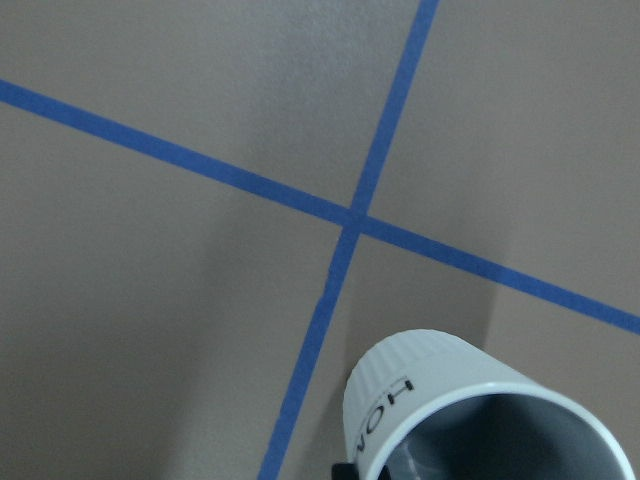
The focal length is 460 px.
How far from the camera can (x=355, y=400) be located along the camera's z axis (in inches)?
7.73

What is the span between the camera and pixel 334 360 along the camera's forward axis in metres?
0.24

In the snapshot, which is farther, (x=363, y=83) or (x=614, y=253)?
(x=614, y=253)

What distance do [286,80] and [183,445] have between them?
0.637 feet

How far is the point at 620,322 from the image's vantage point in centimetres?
27.2

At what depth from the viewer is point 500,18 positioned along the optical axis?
262 millimetres

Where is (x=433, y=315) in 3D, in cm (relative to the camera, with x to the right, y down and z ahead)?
(6.2, 4.2, 25.4)

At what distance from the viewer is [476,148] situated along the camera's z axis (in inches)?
10.19

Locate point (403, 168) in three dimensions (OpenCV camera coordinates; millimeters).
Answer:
(45, -38, 252)

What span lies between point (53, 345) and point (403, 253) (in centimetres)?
18.2

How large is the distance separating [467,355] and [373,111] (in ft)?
0.44

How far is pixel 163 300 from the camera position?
23.2cm

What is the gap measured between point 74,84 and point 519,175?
0.786 ft

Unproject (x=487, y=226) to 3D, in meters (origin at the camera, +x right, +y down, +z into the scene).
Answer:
(0.093, -0.007, 0.259)

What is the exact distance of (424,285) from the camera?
253 millimetres

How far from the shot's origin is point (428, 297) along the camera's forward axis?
0.25 meters

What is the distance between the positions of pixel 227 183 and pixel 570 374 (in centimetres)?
22.2

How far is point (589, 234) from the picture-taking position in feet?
0.88

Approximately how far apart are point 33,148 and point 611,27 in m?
0.33

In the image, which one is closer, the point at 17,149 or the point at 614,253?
the point at 17,149

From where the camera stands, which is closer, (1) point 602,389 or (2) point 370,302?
(2) point 370,302
